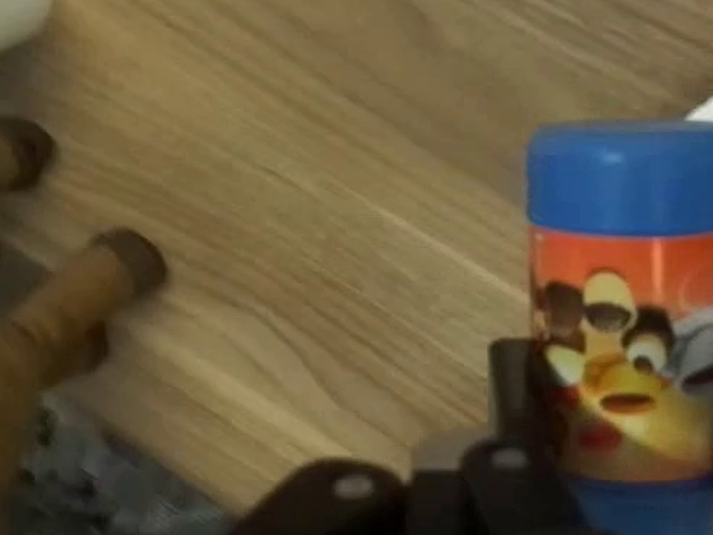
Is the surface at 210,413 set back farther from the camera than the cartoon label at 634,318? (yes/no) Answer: yes
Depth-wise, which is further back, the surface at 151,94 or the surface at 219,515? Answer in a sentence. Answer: The surface at 219,515 is further.
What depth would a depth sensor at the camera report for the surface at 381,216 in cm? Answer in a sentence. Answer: It's roughly 39.2 cm from the lens.
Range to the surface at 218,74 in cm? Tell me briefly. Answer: About 40.0 cm.
